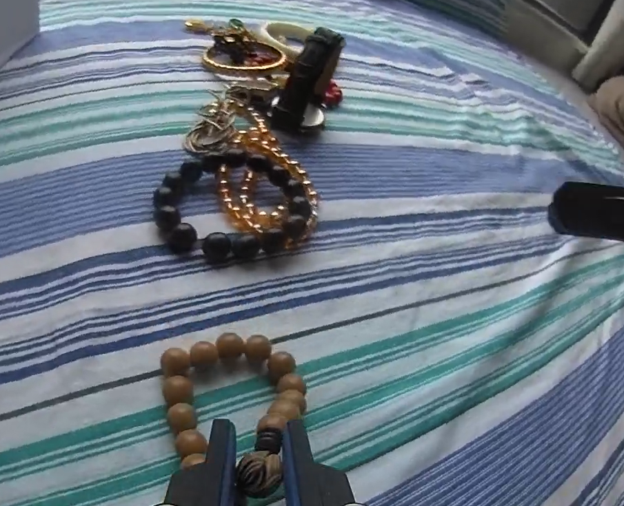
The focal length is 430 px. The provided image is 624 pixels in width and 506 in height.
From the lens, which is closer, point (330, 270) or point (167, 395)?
point (167, 395)

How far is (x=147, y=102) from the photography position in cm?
25.5

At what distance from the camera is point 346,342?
0.19m

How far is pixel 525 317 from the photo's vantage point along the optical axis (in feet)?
0.82

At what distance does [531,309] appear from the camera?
25.7 centimetres

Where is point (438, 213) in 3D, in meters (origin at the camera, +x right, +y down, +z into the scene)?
(0.087, -0.029, 0.282)

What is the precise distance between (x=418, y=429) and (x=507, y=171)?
287 millimetres

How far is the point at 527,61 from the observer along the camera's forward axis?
0.81m

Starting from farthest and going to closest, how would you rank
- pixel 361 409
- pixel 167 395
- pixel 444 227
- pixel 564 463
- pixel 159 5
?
pixel 159 5, pixel 444 227, pixel 564 463, pixel 361 409, pixel 167 395

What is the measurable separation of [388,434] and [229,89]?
0.24 meters

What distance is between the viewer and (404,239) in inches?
9.84

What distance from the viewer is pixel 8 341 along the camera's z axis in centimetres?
13.5

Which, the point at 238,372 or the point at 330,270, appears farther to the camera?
the point at 330,270

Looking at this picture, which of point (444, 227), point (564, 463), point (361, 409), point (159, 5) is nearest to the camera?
point (361, 409)

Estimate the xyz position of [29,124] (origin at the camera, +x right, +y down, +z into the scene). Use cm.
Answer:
(-16.7, -8.7, 21.1)

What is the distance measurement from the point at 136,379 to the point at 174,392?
0.02 meters

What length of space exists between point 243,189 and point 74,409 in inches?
5.49

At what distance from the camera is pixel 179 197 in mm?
209

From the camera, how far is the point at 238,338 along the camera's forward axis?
0.17 meters

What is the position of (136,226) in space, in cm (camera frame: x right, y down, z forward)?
(-8.2, -1.5, 19.1)

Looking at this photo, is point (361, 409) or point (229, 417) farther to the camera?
point (361, 409)

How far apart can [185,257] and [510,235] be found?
24.0cm

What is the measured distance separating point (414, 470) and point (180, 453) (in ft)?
0.33
